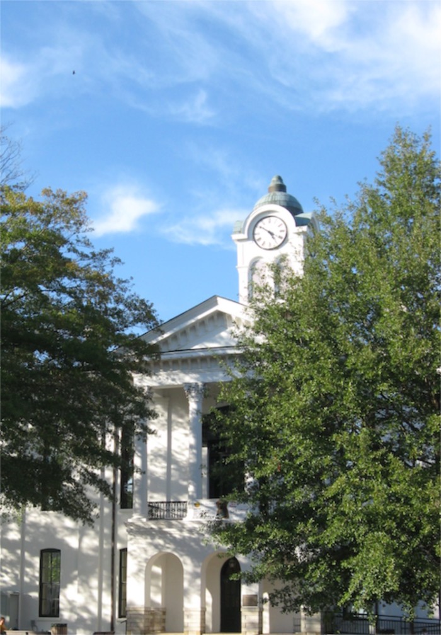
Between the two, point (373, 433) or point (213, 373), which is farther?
point (213, 373)

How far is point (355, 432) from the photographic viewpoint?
21.1 meters

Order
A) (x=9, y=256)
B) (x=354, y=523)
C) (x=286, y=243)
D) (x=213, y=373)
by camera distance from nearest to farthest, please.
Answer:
(x=354, y=523) → (x=9, y=256) → (x=213, y=373) → (x=286, y=243)

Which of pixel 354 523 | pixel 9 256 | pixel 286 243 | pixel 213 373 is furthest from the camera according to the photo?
pixel 286 243

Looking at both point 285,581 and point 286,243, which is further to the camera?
point 286,243

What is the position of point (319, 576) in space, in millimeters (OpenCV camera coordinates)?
(2230, 5812, 21281)

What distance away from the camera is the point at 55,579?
38125mm

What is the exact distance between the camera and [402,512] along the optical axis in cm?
1906

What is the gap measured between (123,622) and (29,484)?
1393cm

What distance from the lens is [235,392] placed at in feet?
77.4

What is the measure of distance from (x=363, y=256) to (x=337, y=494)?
5.42 meters

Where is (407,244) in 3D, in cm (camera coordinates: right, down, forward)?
(424, -167, 2150)

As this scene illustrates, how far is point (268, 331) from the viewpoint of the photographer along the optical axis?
23656 millimetres

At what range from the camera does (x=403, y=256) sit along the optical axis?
2112 cm

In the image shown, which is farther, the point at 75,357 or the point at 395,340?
the point at 75,357

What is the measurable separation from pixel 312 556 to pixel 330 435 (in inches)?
125

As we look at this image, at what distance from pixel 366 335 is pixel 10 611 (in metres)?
23.2

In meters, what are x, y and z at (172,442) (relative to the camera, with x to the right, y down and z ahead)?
(-1.91, 4.94, 37.44)

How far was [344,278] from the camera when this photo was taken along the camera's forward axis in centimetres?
2209

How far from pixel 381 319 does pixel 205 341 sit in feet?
51.3

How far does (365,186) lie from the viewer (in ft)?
77.3

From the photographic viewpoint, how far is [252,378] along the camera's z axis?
78.4ft

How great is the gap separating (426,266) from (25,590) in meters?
24.6
